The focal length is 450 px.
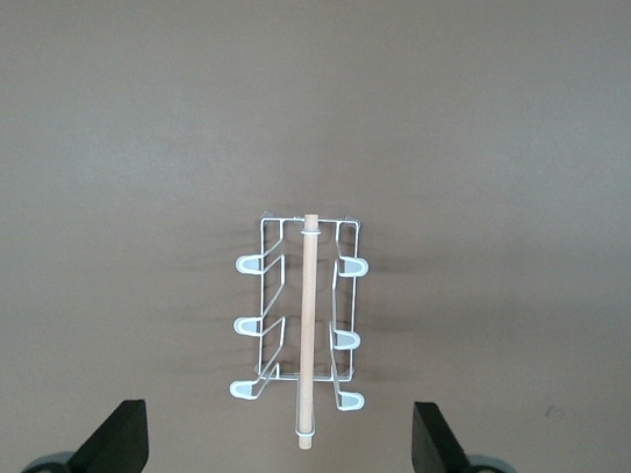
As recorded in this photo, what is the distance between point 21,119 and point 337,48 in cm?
43.4

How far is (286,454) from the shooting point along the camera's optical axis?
0.65 metres

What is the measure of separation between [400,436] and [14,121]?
696mm

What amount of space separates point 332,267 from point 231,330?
0.17 meters

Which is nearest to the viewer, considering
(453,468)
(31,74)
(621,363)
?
(453,468)

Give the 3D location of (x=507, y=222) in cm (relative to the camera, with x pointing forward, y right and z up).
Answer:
(62.1, 26.3, 1.8)

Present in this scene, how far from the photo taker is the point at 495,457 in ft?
2.13

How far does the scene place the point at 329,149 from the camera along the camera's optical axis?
0.61 meters

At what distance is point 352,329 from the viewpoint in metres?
0.63

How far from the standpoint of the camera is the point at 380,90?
1.983 feet

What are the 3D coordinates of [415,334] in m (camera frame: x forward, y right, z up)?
(0.634, 0.141, -0.139)

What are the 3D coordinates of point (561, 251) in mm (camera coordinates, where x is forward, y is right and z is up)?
(625, 341, -21)

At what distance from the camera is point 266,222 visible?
2.024 ft

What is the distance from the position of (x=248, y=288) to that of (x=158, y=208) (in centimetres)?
16.5

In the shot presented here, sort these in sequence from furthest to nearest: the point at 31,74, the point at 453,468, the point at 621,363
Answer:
1. the point at 621,363
2. the point at 31,74
3. the point at 453,468

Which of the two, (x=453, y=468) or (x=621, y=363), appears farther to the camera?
(x=621, y=363)

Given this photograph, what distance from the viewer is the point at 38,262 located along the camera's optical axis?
62.1 centimetres

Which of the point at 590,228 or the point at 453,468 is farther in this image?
the point at 590,228

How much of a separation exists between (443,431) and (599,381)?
0.66 m

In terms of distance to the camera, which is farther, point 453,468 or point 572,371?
point 572,371

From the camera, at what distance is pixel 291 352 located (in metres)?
0.64

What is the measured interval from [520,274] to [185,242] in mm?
467

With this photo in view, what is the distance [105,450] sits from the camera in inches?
4.53
